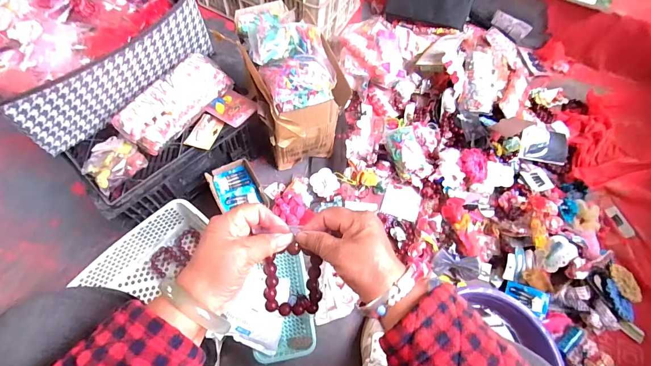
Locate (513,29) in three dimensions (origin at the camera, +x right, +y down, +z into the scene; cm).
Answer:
(67.6, -55.1, 117.2)

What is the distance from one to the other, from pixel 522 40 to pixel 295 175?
992 mm

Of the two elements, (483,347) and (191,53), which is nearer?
(483,347)

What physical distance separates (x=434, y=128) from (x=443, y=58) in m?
0.200

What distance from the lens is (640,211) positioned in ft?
3.192

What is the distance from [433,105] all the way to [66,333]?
932mm

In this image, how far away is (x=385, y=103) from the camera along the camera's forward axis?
101.0 cm

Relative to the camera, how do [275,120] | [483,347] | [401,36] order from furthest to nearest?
[401,36], [275,120], [483,347]

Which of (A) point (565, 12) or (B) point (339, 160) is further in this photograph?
(A) point (565, 12)

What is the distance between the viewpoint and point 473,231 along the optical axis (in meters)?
0.860

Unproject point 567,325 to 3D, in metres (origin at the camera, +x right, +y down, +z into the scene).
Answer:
(0.571, 0.336, 0.769)

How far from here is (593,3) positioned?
3.488ft

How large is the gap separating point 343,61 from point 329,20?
15.5 centimetres

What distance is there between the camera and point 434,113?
3.096ft

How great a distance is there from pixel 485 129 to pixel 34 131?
1011mm

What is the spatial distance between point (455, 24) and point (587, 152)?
58.5 centimetres

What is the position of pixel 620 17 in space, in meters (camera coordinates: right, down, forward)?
(0.953, -0.533, 1.055)

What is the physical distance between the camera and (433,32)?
1127 millimetres

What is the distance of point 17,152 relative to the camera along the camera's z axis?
0.852 meters

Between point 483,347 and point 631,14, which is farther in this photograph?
point 631,14

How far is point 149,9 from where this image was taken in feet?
2.046

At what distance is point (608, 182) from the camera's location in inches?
38.17

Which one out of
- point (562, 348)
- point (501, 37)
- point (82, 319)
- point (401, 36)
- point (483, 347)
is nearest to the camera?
point (483, 347)
